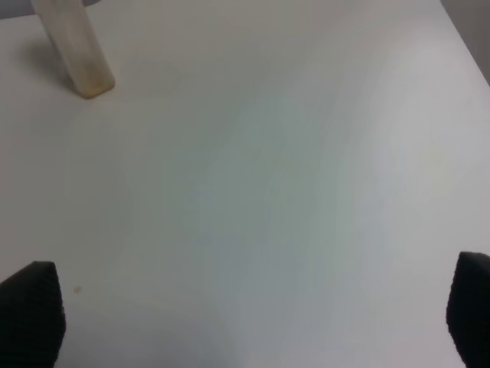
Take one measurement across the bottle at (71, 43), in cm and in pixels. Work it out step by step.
True span: about 4.2 cm
Edges: (56, 51), (94, 33)
Span in the image = sqrt((94 - 56)^2 + (51 - 33)^2) = 42 px
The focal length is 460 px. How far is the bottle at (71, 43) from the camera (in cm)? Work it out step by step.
Distance from the camera = focal length * true span / span in the image = 460 * 4.2 / 42 = 46.0 cm
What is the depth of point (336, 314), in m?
0.34
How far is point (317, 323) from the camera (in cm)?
33.8
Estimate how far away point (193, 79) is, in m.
0.52
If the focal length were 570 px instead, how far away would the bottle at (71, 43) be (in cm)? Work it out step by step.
Distance from the camera = focal length * true span / span in the image = 570 * 4.2 / 42 = 57.0 cm
